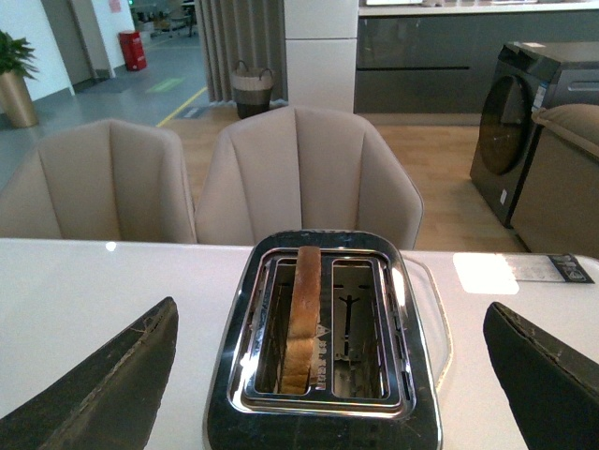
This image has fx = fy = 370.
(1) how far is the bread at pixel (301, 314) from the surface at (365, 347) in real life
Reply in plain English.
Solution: Somewhere around 17.5 cm.
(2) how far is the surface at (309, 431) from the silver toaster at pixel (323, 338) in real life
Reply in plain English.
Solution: Somewhere around 7.1 cm.
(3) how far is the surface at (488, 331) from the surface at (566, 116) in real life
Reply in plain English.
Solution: Somewhere around 187.6 cm.
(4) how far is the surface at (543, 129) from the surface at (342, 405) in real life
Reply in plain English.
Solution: Somewhere around 198.3 cm.
